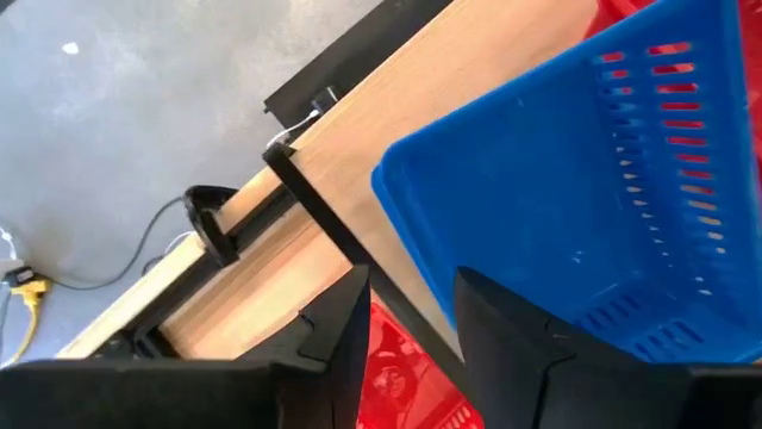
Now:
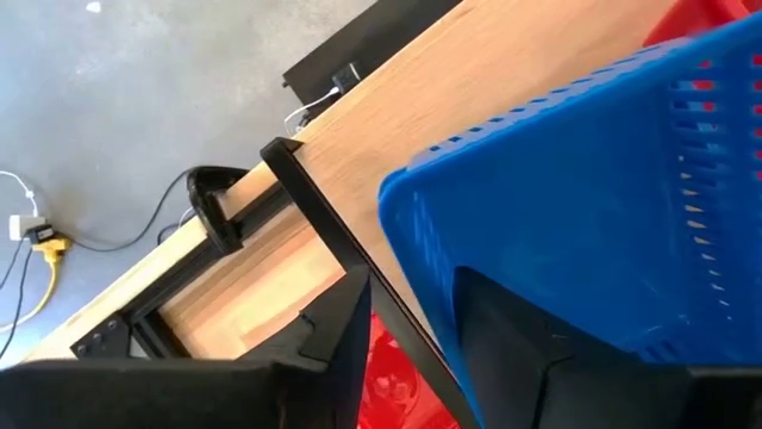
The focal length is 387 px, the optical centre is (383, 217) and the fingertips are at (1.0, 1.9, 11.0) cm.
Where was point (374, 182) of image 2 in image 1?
[364, 179]
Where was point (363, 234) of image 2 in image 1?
[357, 226]
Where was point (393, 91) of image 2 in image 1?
[372, 99]
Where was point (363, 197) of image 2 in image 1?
[354, 193]
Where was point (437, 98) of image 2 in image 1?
[413, 103]
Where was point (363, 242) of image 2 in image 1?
[357, 233]
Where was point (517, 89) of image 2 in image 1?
[480, 91]
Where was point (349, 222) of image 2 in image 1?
[345, 217]
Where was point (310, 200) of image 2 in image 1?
[309, 195]
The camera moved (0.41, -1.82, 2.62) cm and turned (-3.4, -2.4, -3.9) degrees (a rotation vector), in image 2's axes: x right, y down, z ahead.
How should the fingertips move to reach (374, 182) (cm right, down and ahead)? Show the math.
Match in image 1: (364, 179)
Lens distortion: small
Corrected for the turn = (364, 179) rotated by (3.4, 2.4, 3.9) degrees = (384, 155)
Shift in y = 155 - 182 = -27 px
Pixels from centre = 155 - 217 = -62 px
Depth = (focal length * move down - pixels from centre * move ahead) / shift = (387 * (-1.82) - (-62) * 2.62) / (-27) = (-704.34 - (-162.44)) / (-27) = -541.9 / (-27) = 20.1 cm
Right of the camera = (x - centre x) * depth / focal length = (374 - 383) * 20.1 / 387 = -0.5 cm
Down from the camera = (y - centre y) * depth / focal length = (182 - 217) * 20.1 / 387 = -1.8 cm
From the fingertips = (right, down, depth) - fingertips = (-0.5, -1.8, 20.1) - (1.0, 1.9, 11.0) = (-1.5, -3.7, 9.1) cm
Between the fingers? no
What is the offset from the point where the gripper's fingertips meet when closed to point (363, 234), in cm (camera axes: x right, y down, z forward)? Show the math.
Match in image 1: (357, 226)
Lens distortion: small
Corrected for the turn = (357, 226) rotated by (3.4, 2.4, 3.9) degrees = (373, 202)
Shift in y = 202 - 234 = -32 px
Pixels from centre = 202 - 217 = -15 px
Depth = (focal length * move down - pixels from centre * move ahead) / shift = (387 * (-1.82) - (-15) * 2.62) / (-32) = (-704.34 - (-39.3)) / (-32) = -665.04 / (-32) = 20.8 cm
Right of the camera = (x - centre x) * depth / focal length = (363 - 383) * 20.8 / 387 = -1.1 cm
Down from the camera = (y - centre y) * depth / focal length = (234 - 217) * 20.8 / 387 = 0.9 cm
From the fingertips = (right, down, depth) - fingertips = (-1.1, 0.9, 20.8) - (1.0, 1.9, 11.0) = (-2.1, -1.0, 9.8) cm
Between the fingers? no
